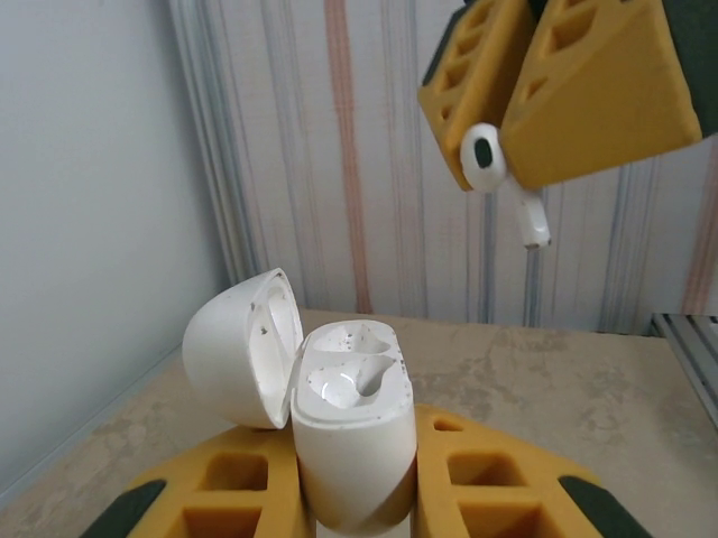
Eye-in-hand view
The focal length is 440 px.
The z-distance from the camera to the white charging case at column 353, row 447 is 6.3 cm.
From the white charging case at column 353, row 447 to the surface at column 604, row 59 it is 8.7 cm.
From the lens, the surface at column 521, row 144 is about 9.5 cm away.
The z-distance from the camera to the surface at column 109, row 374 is 68.8 cm.
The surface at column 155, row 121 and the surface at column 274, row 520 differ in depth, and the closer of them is the surface at column 274, row 520.
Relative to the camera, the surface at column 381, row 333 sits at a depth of 9.0 cm.
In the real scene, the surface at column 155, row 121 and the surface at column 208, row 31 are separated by 17.5 cm, point to point.
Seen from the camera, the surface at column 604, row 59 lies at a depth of 8.6 cm.
